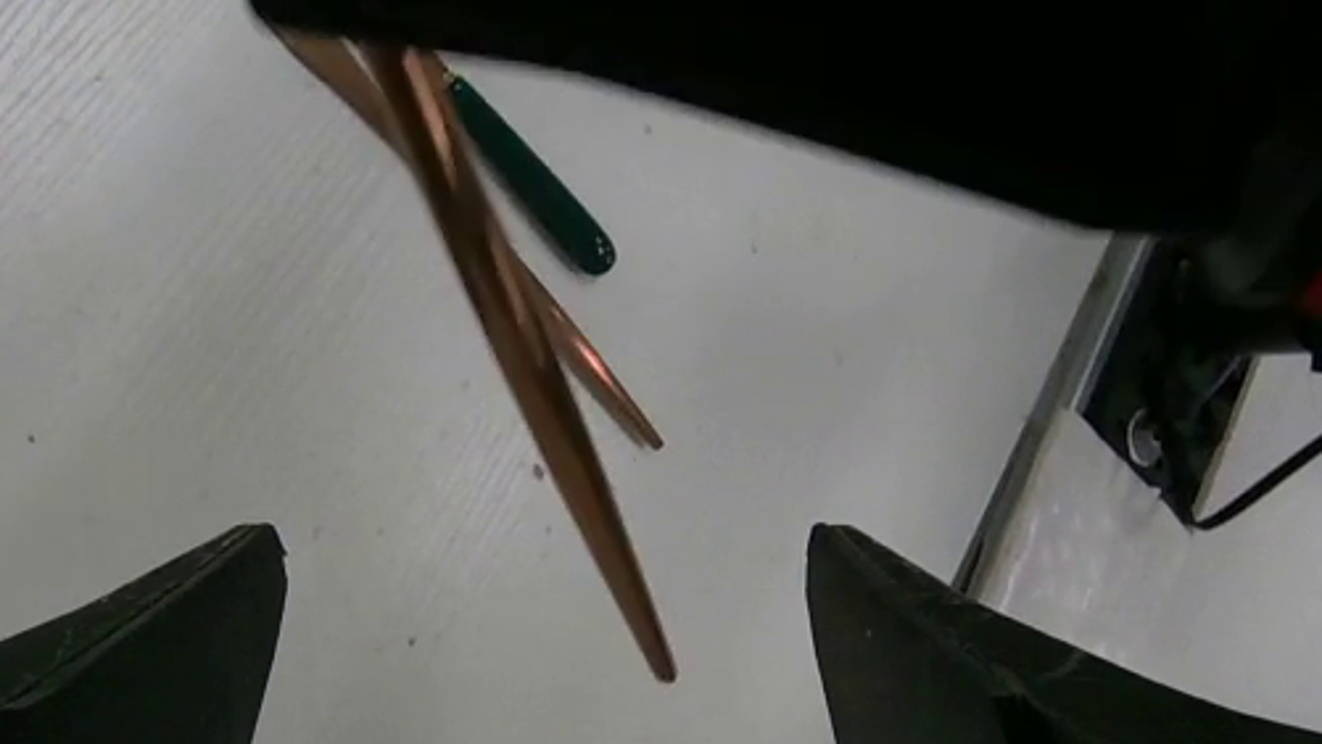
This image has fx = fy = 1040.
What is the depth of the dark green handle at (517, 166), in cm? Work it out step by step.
Real span ≈ 7.8 cm
Edges: (449, 90), (608, 269)
Span in pixels = √((608 - 449)² + (269 - 90)²) = 239 px
Distance from the camera = focal length · real span / span in pixels = 1040 · 7.8 / 239 = 33.9 cm
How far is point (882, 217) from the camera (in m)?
0.430
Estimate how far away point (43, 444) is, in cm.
27.9
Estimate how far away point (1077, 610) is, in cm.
50.7
